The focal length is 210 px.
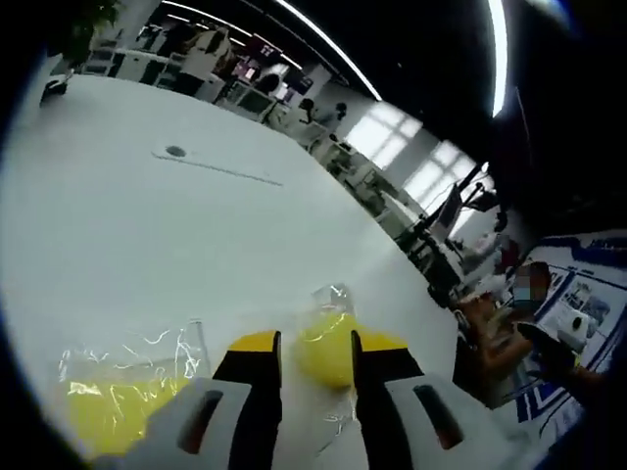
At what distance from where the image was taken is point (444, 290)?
1.876 feet

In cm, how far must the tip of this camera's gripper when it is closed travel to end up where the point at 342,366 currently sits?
7.1

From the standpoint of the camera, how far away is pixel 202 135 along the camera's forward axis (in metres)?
0.391

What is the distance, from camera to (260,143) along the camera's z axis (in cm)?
60.9

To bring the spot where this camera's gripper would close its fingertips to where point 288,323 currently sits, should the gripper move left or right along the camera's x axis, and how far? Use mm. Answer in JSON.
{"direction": "left", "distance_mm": 27}

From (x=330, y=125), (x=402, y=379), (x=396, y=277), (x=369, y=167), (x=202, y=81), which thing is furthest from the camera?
(x=369, y=167)

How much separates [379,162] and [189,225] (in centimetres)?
513.1

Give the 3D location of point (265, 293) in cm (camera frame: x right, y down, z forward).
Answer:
(-5.4, 6.2, 21.0)

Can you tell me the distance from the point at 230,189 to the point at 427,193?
4723 millimetres

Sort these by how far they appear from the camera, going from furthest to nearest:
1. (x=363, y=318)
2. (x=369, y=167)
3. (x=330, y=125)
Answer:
(x=369, y=167)
(x=330, y=125)
(x=363, y=318)

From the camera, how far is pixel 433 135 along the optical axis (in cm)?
399.2

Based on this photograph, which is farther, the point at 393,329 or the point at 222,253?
the point at 393,329

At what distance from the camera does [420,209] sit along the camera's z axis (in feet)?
13.731

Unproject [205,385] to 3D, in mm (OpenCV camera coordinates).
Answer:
(-43, 58, 55)

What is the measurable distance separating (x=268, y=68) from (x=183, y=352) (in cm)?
349.3

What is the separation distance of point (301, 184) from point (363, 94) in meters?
5.973

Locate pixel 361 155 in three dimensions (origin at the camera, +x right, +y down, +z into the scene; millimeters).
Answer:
(1049, -1875, 4535)

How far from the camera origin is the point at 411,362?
6.3cm

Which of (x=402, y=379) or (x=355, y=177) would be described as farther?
(x=355, y=177)

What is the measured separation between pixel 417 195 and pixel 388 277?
14.644 ft

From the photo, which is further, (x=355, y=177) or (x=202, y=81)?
(x=355, y=177)

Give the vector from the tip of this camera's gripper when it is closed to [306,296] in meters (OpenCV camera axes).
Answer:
(-0.011, 0.024, 0.121)

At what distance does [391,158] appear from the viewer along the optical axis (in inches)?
179.74

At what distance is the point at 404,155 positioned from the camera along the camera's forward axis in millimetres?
4401

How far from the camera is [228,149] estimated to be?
1.394 ft

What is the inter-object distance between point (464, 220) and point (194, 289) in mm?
4688

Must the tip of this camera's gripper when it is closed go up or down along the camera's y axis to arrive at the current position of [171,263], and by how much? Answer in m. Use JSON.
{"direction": "up", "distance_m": 0.024}
